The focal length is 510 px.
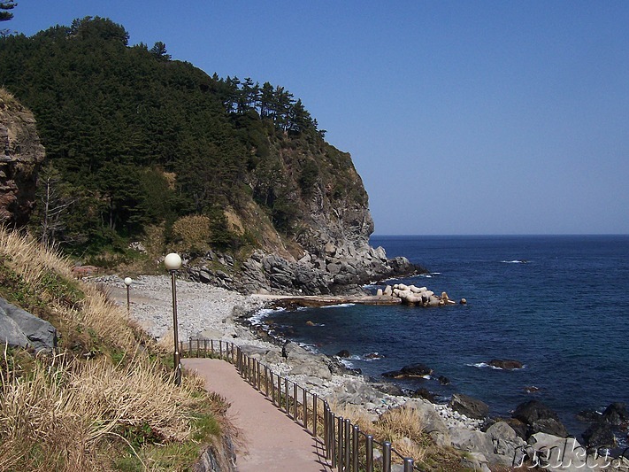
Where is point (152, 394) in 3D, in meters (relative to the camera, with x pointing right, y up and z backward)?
(-2.44, -2.39, -7.78)

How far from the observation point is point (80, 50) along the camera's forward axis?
249 feet

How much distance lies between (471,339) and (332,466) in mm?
28155

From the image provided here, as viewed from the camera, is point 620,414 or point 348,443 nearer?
point 348,443

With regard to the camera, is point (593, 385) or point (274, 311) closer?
point (593, 385)

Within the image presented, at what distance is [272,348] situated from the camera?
1131 inches

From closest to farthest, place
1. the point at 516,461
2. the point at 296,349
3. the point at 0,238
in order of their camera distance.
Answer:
the point at 0,238
the point at 516,461
the point at 296,349

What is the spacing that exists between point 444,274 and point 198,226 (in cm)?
4068

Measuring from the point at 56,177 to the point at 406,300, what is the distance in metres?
32.3

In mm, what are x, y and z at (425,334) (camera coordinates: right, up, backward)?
(7988, -7093, -37127)

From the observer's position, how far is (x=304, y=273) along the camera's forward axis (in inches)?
2121

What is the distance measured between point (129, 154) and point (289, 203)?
22495 mm

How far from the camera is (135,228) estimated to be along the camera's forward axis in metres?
52.3

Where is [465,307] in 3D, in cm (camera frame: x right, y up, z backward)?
(1420, -672, -4820)

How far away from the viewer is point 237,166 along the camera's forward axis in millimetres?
62261

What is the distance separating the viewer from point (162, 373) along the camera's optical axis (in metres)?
10.4

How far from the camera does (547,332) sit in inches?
1470

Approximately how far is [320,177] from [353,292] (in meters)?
28.1

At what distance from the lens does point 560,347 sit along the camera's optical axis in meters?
32.6

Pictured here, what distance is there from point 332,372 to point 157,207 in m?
34.7

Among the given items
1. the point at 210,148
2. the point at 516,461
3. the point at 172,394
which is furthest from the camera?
the point at 210,148

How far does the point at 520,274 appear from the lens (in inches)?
3118

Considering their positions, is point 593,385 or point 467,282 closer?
point 593,385
